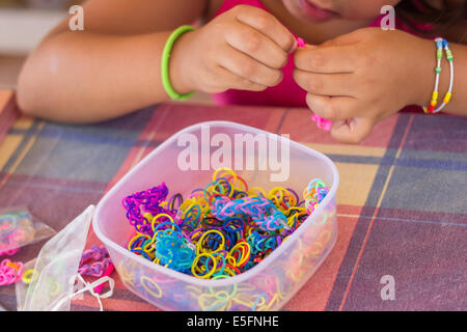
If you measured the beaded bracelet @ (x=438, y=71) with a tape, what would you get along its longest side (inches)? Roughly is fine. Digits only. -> 2
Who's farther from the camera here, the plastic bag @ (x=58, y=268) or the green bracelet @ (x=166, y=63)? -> green bracelet
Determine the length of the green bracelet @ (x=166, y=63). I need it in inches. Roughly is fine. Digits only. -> 2
